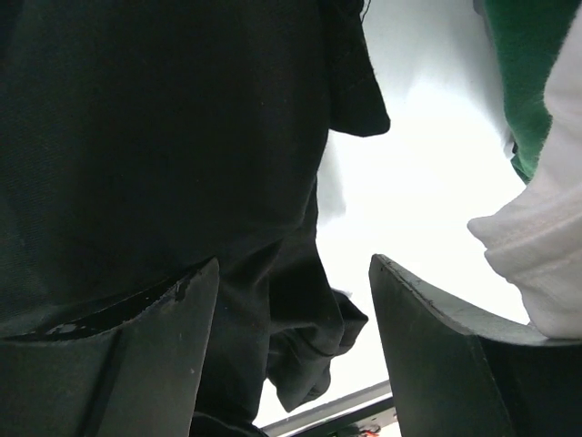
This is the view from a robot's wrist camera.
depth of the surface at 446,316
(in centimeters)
The camera is 8.3cm from the surface at 446,316.

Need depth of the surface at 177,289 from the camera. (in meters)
Maybe 0.104m.

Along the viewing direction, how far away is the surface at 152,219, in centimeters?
Looks like 9.9cm.

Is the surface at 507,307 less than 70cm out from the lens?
Yes

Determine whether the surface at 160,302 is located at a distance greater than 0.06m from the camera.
Yes

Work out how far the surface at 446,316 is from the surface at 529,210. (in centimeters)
approx 3.3cm

